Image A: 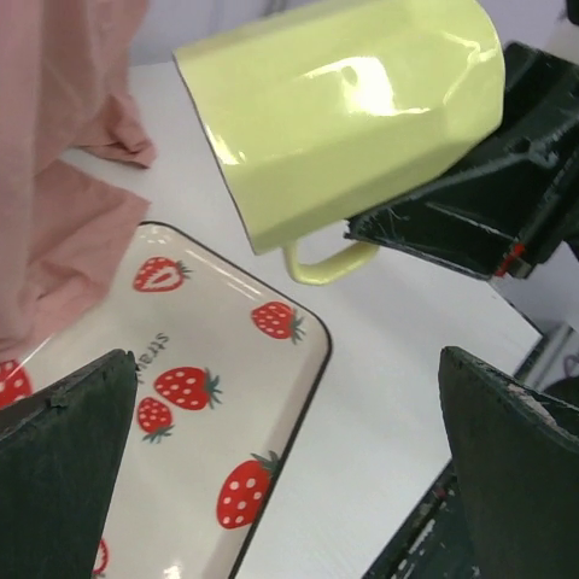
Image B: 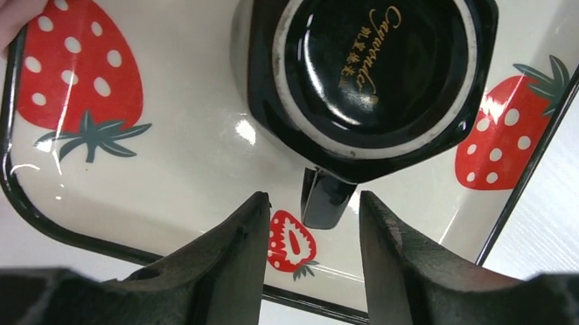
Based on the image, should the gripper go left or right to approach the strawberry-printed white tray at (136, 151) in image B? left
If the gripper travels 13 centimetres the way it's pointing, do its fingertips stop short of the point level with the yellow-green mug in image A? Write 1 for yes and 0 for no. 0
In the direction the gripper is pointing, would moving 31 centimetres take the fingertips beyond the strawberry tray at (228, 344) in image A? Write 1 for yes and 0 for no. 1
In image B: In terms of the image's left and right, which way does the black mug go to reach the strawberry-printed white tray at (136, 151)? left
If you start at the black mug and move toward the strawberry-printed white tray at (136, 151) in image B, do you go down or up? down
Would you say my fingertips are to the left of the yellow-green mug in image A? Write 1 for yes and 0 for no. 1
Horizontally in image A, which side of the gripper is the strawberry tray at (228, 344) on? left
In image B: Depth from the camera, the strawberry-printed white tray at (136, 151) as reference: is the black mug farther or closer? closer
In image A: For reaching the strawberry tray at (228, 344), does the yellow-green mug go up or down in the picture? down
